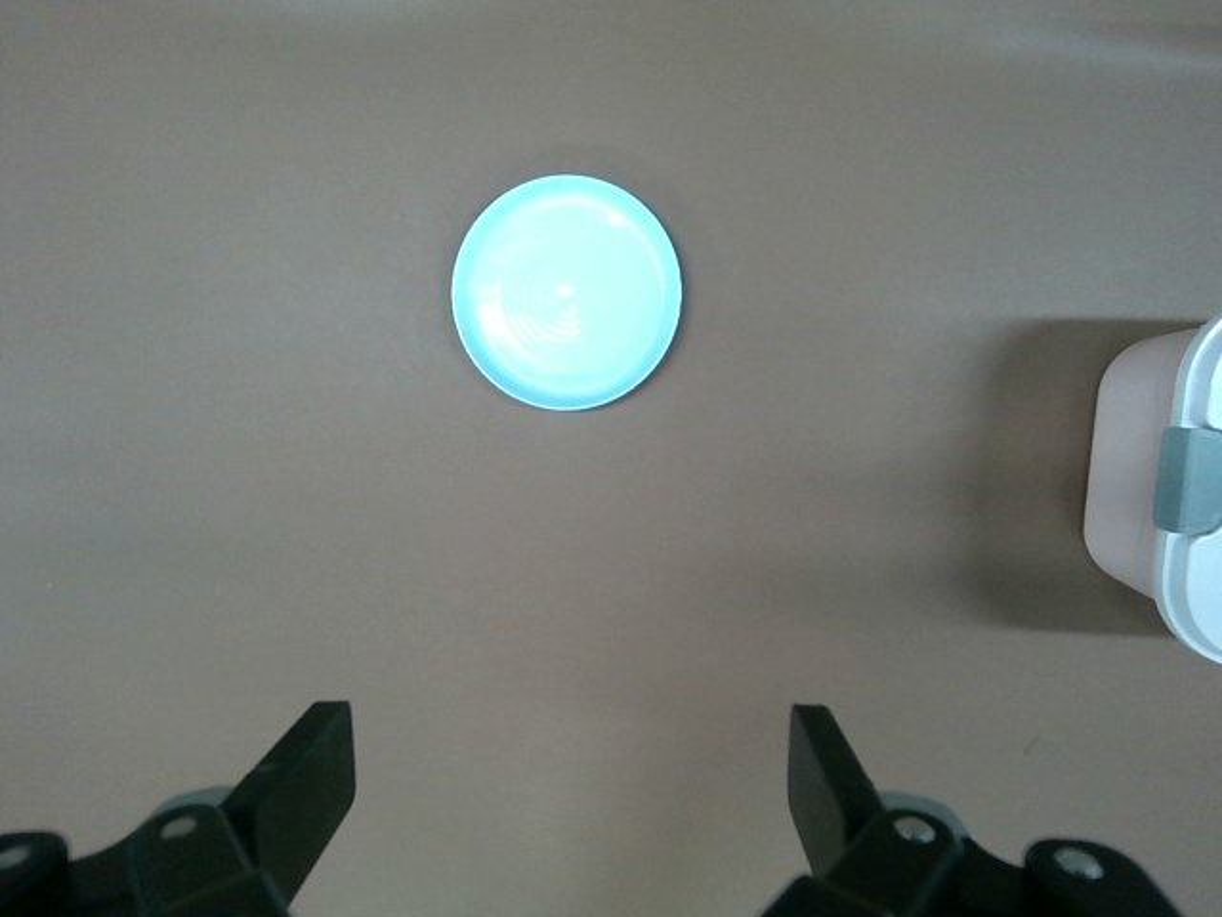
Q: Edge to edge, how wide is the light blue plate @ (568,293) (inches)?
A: 7.4
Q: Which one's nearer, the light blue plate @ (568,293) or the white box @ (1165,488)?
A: white box
